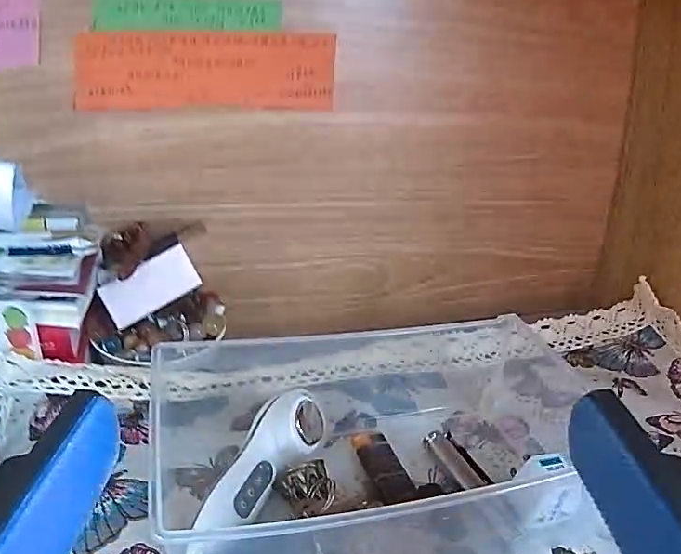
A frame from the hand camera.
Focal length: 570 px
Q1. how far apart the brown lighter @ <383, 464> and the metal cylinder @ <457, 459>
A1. approx. 0.056m

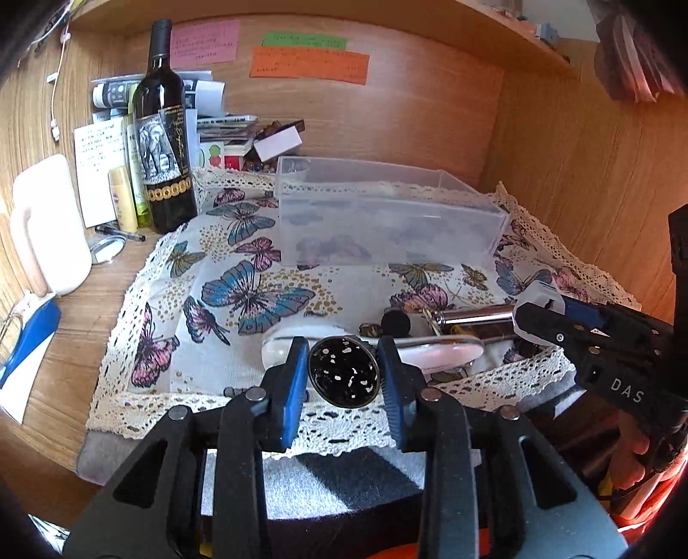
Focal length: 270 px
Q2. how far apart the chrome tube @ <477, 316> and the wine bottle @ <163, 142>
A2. approx. 0.374m

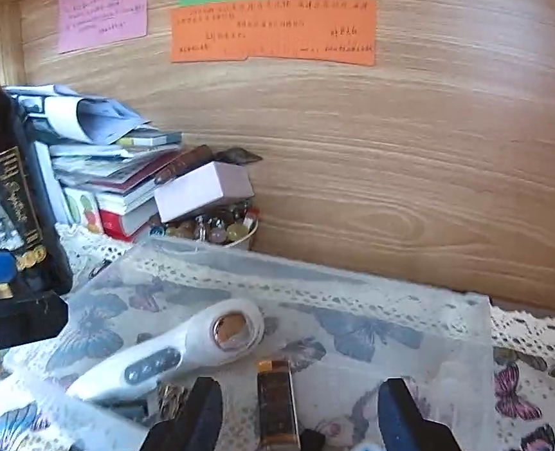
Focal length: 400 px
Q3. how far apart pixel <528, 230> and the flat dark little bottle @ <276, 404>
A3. approx. 0.280m

